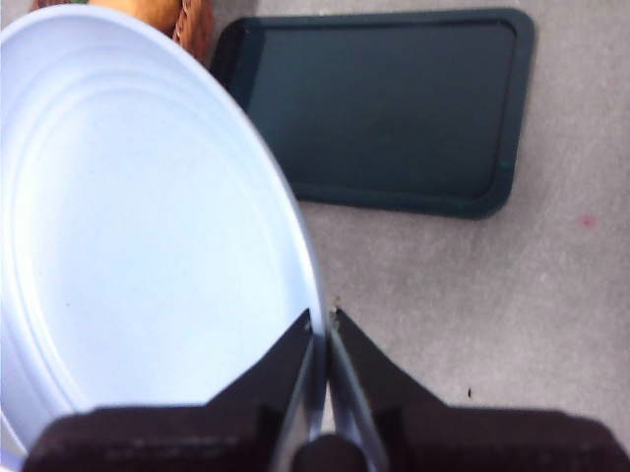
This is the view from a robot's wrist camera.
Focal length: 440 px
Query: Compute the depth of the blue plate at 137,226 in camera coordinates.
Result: Approx. 173mm.
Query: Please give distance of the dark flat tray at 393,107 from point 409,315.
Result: Approx. 161mm.
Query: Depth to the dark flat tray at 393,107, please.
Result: Approx. 348mm.
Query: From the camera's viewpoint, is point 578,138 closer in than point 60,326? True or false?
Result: False.
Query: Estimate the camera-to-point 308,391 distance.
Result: Approx. 105mm.
